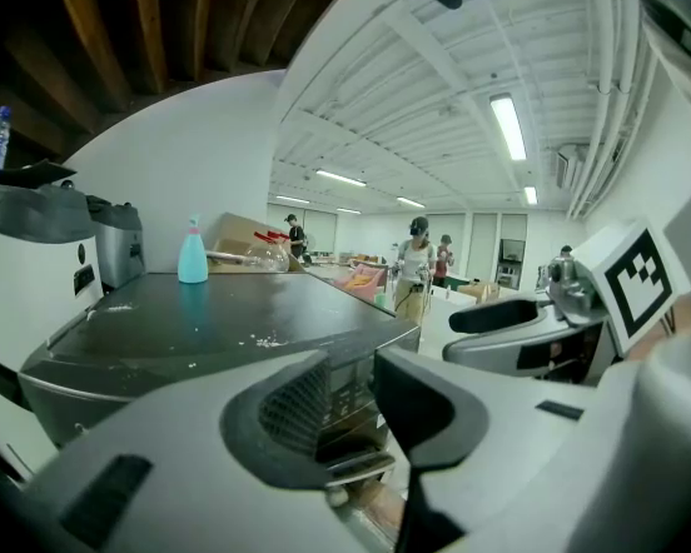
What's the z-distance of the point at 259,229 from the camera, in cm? That's 142.8 centimeters.
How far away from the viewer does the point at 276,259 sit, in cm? Roughly 94.6 centimeters.
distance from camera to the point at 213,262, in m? The depth is 0.756 meters.
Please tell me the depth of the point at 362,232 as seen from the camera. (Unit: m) The camera is 5.587 meters from the point at 362,232.
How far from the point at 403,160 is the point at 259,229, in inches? Just about 117.8 inches.
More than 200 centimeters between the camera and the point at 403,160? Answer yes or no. yes
